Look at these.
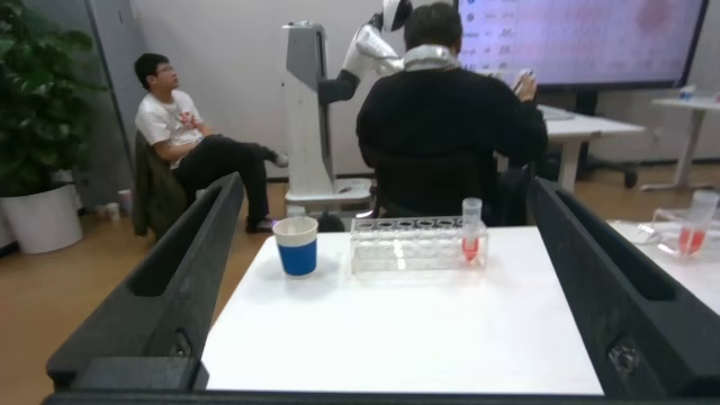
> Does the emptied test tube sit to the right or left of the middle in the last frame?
right
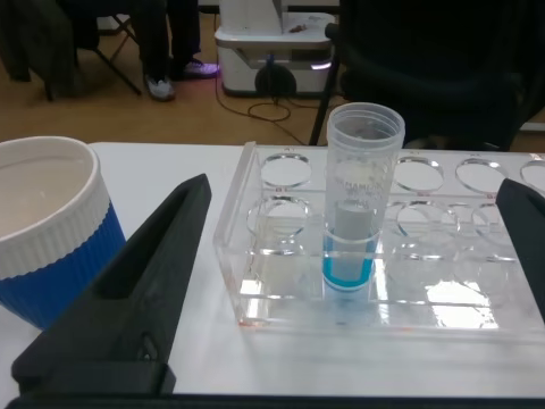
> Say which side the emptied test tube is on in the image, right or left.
right
